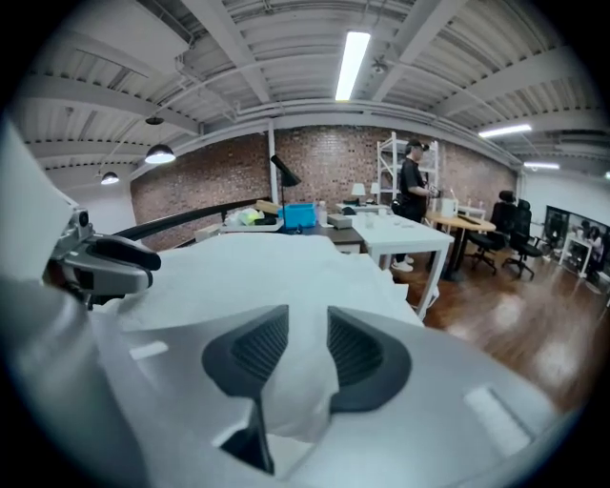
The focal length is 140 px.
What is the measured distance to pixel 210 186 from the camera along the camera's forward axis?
2898 millimetres

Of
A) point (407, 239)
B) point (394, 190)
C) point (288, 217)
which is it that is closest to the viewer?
point (407, 239)

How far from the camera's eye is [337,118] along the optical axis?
231.4 centimetres

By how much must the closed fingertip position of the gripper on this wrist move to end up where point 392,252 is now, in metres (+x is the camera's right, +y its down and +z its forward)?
(0.475, 0.027, 0.609)

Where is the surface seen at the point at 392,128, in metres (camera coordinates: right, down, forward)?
(1.752, -2.238, 2.256)

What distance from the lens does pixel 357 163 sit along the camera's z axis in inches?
101.66

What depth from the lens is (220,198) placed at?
9.763 ft

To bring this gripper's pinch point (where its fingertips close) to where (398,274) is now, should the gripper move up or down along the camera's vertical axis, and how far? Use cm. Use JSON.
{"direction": "down", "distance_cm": 41.6}

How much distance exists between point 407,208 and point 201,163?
162.82 inches

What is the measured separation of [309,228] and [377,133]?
2.78 meters

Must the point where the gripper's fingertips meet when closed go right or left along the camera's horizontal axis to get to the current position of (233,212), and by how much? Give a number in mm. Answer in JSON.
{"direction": "left", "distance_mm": 1672}

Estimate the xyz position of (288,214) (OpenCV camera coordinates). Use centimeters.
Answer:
(-14.1, -17.5, 109.7)

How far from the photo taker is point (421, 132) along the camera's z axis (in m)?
2.17

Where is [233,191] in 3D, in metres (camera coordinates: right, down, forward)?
(-1.610, -1.029, 2.910)

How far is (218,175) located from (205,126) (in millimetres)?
1388

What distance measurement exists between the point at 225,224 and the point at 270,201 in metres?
2.20

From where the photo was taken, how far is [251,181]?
2.84 metres

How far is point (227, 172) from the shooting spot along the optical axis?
279.1 cm

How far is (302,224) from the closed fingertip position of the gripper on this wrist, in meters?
1.02

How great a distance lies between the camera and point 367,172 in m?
2.61

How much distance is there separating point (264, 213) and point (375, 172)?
2.48 meters

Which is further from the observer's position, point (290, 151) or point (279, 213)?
point (290, 151)

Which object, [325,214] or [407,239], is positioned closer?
[407,239]

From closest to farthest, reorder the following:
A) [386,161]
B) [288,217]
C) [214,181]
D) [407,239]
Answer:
[407,239]
[288,217]
[386,161]
[214,181]

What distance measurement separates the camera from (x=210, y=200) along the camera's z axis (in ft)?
9.84

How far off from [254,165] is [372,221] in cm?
273.8

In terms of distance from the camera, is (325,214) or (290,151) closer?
(325,214)
